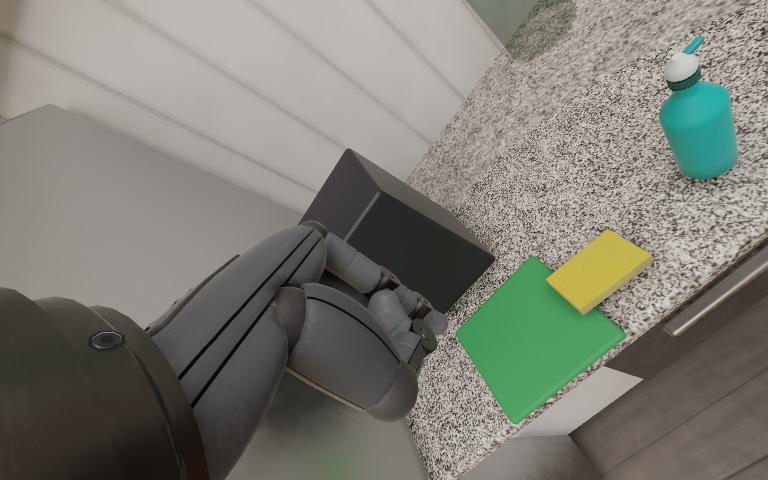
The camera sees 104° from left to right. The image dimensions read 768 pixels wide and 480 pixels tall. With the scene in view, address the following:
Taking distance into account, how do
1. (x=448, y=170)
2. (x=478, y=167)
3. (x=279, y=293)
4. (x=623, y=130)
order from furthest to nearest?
(x=448, y=170) > (x=478, y=167) > (x=623, y=130) > (x=279, y=293)

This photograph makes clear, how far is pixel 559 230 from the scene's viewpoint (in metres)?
0.64

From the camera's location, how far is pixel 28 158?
695 millimetres

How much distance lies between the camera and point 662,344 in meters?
0.87

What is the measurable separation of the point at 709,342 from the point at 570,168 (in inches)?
37.87

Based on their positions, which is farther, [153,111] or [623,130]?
[153,111]

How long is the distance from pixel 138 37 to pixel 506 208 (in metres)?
1.21

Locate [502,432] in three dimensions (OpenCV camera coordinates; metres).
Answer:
(0.231, 0.376, 0.587)

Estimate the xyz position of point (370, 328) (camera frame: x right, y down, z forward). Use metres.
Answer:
(-0.004, 0.025, 0.084)

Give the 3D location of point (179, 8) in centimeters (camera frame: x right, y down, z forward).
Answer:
(-62.9, -71.2, 92.6)

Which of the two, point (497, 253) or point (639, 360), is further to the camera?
point (639, 360)

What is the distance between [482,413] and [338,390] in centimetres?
67.0

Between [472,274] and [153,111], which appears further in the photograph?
[153,111]

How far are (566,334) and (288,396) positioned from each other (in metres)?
0.55

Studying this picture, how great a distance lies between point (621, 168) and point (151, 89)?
4.481 feet

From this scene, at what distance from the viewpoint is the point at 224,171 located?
1.23 m

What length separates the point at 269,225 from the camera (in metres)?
1.12

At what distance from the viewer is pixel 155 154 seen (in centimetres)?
102.9

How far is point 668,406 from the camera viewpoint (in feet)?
3.50

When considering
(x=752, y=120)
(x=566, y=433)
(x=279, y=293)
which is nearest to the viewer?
(x=279, y=293)

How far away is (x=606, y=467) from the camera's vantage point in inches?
44.56

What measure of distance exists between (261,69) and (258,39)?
90 mm

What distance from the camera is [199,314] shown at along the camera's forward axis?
64 millimetres
